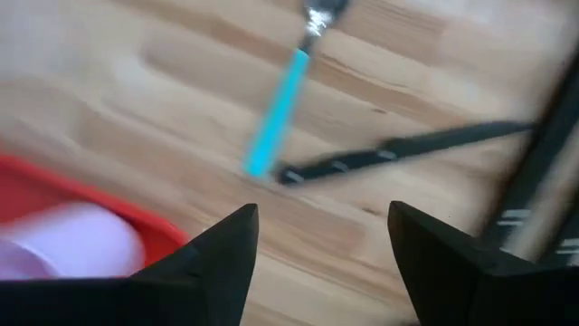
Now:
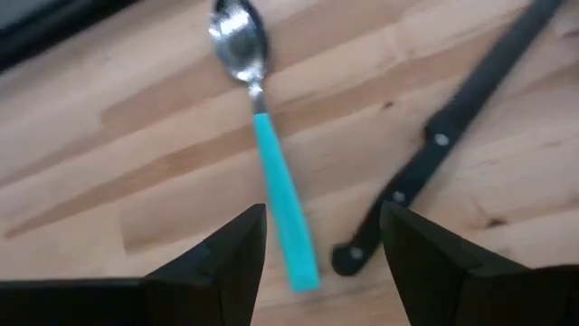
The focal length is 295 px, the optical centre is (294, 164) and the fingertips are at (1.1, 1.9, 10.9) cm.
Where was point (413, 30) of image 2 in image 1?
[432, 80]
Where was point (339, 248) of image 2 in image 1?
[289, 168]
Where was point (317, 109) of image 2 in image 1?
[338, 76]
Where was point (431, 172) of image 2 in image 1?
[366, 164]
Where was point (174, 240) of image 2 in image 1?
[183, 83]
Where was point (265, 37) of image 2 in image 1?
[346, 0]
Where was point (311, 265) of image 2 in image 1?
[263, 163]
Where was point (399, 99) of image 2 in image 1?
[389, 113]
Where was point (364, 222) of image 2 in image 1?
[313, 165]
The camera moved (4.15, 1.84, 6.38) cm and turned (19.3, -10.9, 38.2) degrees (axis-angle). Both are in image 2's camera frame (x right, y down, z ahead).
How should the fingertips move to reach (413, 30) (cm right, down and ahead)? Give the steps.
In image 1: (432, 80)
Lens distortion: small
With the camera's turn undone = (432, 80) rotated by (-19.3, 10.9, -38.2) degrees = (434, 87)
Shift in y = 87 - 30 = 57 px
Pixels from centre = 87 - 164 = -77 px
Depth = (focal length * move down - pixels from centre * move ahead) / shift = (295 * 1.84 - (-77) * 6.38) / 57 = (542.8 - (-491.26)) / 57 = 1034.06 / 57 = 18.1 cm
Right of the camera = (x - centre x) * depth / focal length = (413 - 294) * 18.1 / 295 = 7.3 cm
Down from the camera = (y - centre y) * depth / focal length = (30 - 164) * 18.1 / 295 = -8.2 cm
From the fingertips = (right, down, depth) - fingertips = (7.3, -8.2, 18.1) - (1.1, 1.9, 10.9) = (6.2, -10.1, 7.2) cm
Is that point where the fingertips would close? no
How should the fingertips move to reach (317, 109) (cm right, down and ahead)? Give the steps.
In image 1: (338, 76)
Lens distortion: small
With the camera's turn undone = (338, 76) rotated by (-19.3, 10.9, -38.2) degrees = (358, 144)
Shift in x = 358 - 317 = 41 px
Pixels from centre = 358 - 294 = 64 px
Depth = (focal length * move right - pixels from centre * move ahead) / shift = (295 * 4.15 - 64 * 6.38) / 41 = (1224.25 - 408.32) / 41 = 815.93 / 41 = 19.9 cm
Right of the camera = (x - centre x) * depth / focal length = (317 - 294) * 19.9 / 295 = 1.6 cm
Down from the camera = (y - centre y) * depth / focal length = (109 - 164) * 19.9 / 295 = -3.7 cm
From the fingertips = (right, down, depth) - fingertips = (1.6, -3.7, 19.9) - (1.1, 1.9, 10.9) = (0.5, -5.6, 9.0) cm
Is that point where the fingertips would close? no
